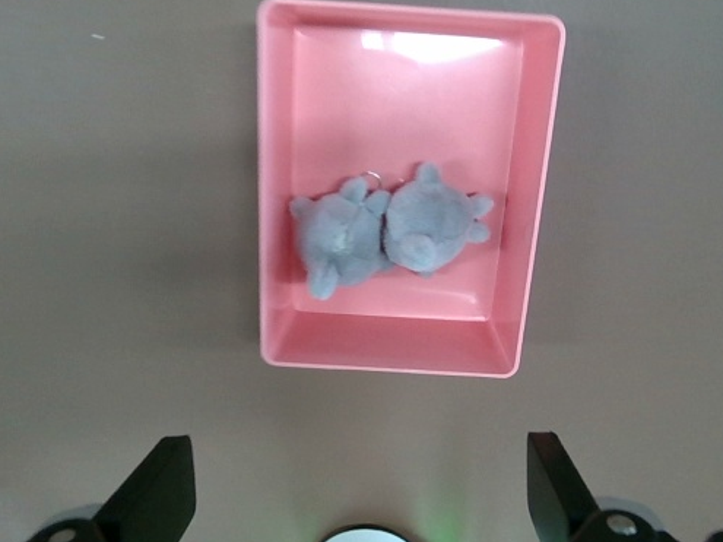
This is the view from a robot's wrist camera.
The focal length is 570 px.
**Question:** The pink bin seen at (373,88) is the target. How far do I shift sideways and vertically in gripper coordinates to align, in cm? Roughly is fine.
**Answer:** left 1 / up 16

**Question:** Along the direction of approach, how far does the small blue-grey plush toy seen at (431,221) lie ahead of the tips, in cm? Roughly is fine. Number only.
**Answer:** 36

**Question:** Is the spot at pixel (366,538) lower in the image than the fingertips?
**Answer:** yes

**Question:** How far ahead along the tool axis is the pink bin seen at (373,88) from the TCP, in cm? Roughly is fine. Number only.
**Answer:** 41

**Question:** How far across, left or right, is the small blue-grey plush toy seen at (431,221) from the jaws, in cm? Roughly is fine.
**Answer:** right 5

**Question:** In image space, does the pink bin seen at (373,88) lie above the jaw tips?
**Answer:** yes

